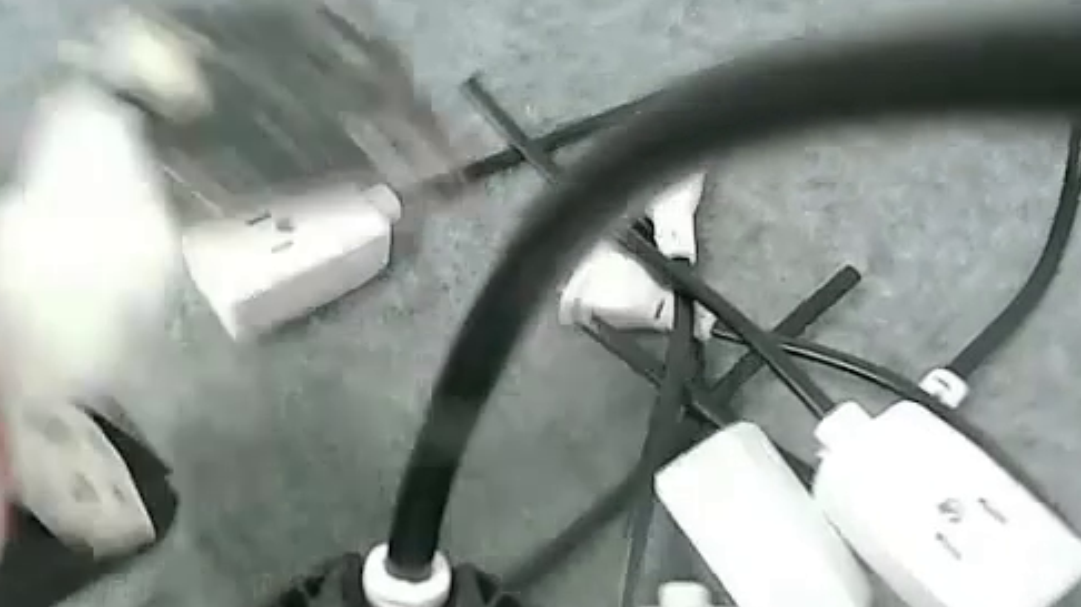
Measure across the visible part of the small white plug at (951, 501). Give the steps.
Real span ~ 3.3 cm
Endpoints: (879, 574), (992, 461)
Span in the image = sqrt((992 - 879)**2 + (574 - 461)**2) = 160 px
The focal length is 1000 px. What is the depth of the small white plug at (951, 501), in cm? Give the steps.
Distance from the camera = focal length * real span / span in the image = 1000 * 3.3 / 160 = 20.6 cm
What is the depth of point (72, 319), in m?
0.136
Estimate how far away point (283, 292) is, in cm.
25.3
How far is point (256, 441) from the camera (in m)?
0.257
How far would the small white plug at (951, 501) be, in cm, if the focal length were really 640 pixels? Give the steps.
Distance from the camera = focal length * real span / span in the image = 640 * 3.3 / 160 = 13.2 cm
